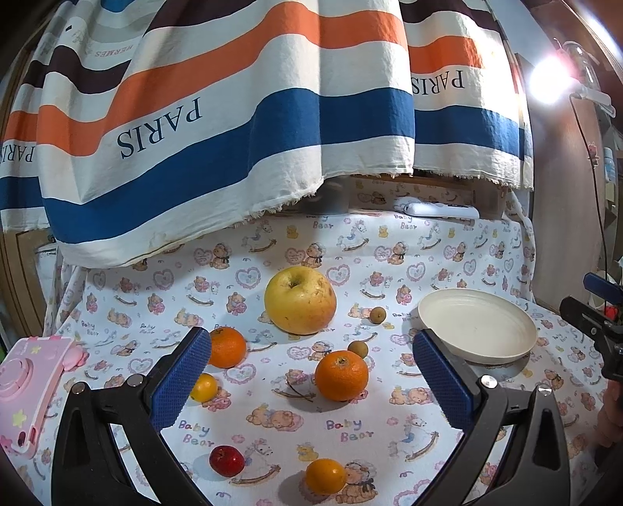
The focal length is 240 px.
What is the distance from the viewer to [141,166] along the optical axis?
226 mm

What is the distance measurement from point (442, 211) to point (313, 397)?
1.066ft

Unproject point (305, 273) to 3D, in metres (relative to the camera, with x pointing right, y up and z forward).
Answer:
(-0.006, -0.017, 0.290)

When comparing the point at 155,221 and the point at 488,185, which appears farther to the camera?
the point at 488,185

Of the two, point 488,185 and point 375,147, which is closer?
point 375,147

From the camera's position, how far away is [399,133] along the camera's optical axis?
0.783 ft

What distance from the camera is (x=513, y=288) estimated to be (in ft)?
1.295

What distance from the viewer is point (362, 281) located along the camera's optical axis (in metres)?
0.359

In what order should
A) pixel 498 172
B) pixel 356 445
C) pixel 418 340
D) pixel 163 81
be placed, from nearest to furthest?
pixel 418 340, pixel 356 445, pixel 163 81, pixel 498 172

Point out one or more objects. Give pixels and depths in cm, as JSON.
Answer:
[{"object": "plate", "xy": [477, 326], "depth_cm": 27.6}]

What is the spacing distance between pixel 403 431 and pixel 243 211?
26.5 centimetres

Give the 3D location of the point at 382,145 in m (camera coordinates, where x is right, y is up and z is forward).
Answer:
(0.085, 0.134, 0.247)

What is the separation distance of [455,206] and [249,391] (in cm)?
39.6

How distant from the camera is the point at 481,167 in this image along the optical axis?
275 mm

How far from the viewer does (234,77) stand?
212 mm

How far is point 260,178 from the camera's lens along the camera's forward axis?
0.214m

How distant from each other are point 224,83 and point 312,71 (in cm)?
10.6

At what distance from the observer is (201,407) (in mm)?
177
